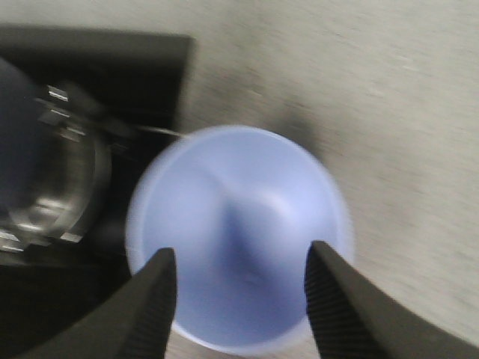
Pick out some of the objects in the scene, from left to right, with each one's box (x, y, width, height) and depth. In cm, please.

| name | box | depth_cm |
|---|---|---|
| metal pot | [0, 86, 111, 165] | 34.9 |
| black stove | [0, 27, 192, 332] | 37.9 |
| blue plastic bowl | [126, 126, 227, 229] | 31.2 |

